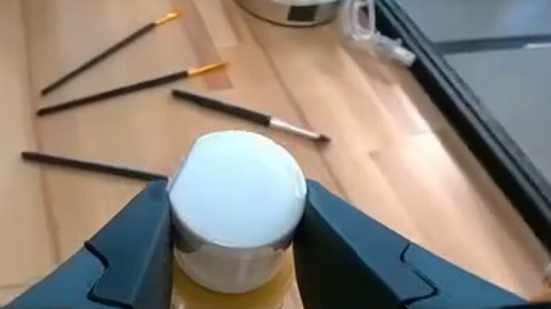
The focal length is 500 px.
| farther one between pixel (x=396, y=268) and pixel (x=30, y=40) | Pixel (x=30, y=40). |
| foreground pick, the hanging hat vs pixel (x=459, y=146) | No hanging hat in view. |
| pixel (x=82, y=109) depth | 15 inches. |
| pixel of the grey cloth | Not in the image. |
